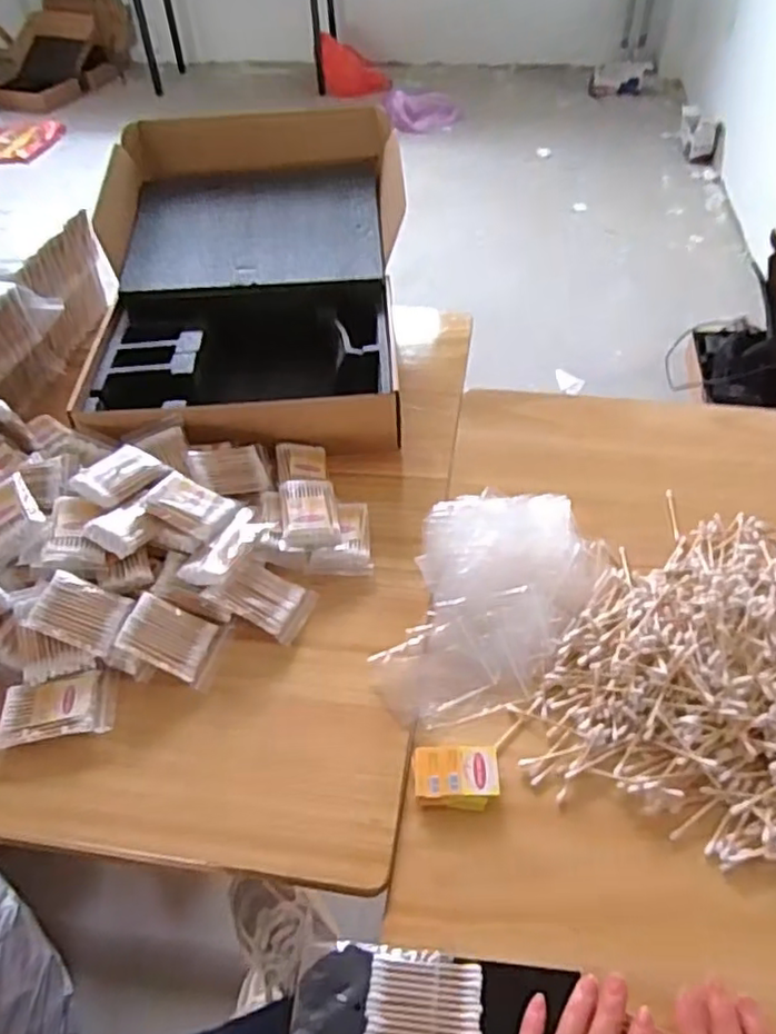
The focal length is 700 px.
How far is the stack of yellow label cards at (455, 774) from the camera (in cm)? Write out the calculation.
Edge pixels: (413, 777), (499, 777)
Real size ≈ 6.7 cm
Size in pixels = 499 − 413 = 86 px
Distance = focal length × real size / size in pixels = 700 × 6.7 / 86 = 54.5 cm
